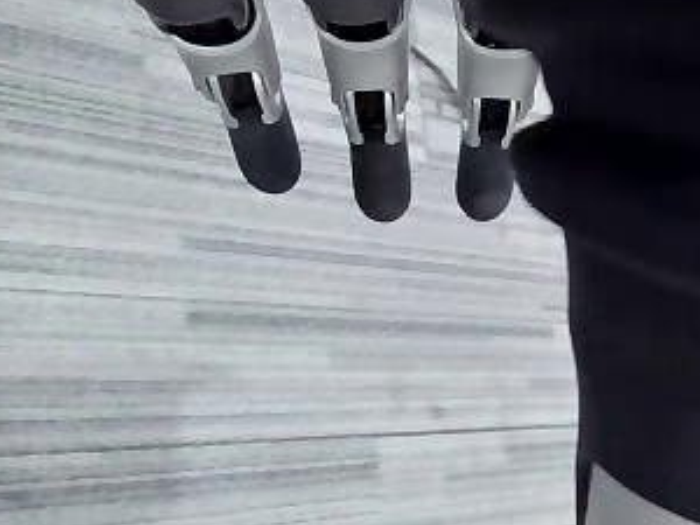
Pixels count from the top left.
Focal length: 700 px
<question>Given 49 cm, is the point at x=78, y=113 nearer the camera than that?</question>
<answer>No</answer>
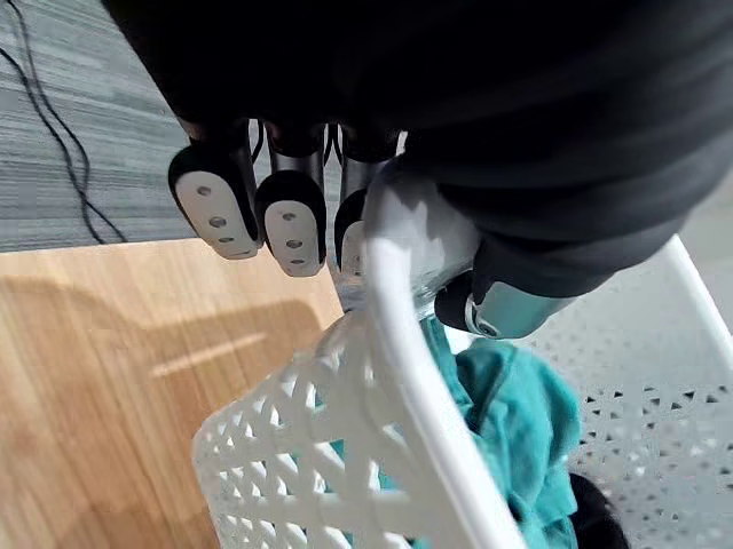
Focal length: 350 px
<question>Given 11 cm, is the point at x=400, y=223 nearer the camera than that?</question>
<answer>Yes</answer>
